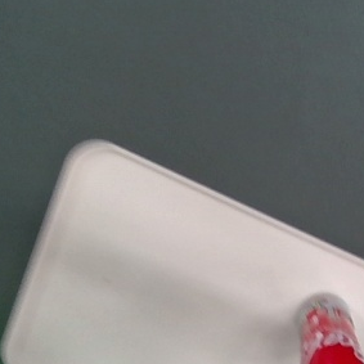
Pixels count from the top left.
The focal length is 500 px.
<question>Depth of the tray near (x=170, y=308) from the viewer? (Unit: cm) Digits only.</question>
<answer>49.0</answer>
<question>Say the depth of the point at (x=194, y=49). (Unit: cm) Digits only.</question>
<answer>45.4</answer>
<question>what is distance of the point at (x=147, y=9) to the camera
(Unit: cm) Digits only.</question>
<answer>45.6</answer>
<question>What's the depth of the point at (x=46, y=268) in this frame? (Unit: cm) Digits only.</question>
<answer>50.4</answer>
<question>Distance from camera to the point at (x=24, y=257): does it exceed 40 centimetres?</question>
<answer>yes</answer>
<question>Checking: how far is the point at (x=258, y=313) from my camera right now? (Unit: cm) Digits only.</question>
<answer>47.6</answer>
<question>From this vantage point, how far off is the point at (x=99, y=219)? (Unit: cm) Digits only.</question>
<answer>48.8</answer>
